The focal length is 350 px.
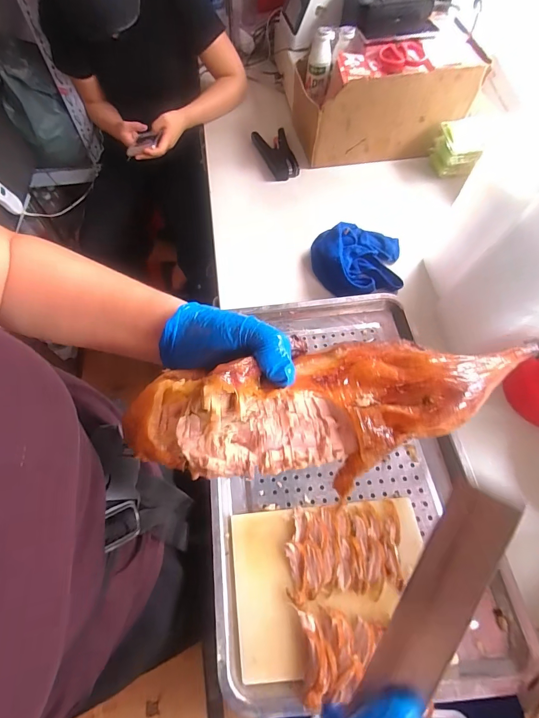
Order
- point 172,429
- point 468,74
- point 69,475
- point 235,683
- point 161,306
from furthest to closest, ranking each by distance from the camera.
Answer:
1. point 468,74
2. point 235,683
3. point 161,306
4. point 172,429
5. point 69,475

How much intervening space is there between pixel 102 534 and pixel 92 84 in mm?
1172

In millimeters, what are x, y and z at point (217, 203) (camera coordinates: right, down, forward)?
(-134, -392, 822)

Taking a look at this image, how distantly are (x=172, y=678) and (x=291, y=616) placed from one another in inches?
34.52

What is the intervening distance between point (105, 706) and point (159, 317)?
122.5 cm

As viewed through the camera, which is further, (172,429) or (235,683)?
(235,683)

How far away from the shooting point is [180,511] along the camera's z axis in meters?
0.444

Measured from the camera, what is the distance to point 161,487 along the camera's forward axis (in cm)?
37.1

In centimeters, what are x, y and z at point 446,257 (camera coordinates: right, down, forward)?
(29.9, -18.4, 61.9)

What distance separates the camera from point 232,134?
893 mm

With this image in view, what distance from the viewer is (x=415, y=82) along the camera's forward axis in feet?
2.148

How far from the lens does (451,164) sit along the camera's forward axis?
0.737 m

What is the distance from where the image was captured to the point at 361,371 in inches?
10.05

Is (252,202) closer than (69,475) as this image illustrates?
No

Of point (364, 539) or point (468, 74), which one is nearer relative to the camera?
point (364, 539)

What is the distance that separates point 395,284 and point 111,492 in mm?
564

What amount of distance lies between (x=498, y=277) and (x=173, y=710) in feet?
4.216

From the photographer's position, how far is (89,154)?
109.7 centimetres

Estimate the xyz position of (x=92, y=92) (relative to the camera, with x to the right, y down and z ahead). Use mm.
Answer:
(-524, -789, 909)

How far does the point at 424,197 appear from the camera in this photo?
78.1 cm

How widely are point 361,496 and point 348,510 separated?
3.3 cm

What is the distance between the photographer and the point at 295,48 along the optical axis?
2.687ft

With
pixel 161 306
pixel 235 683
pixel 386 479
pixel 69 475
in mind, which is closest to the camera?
pixel 69 475
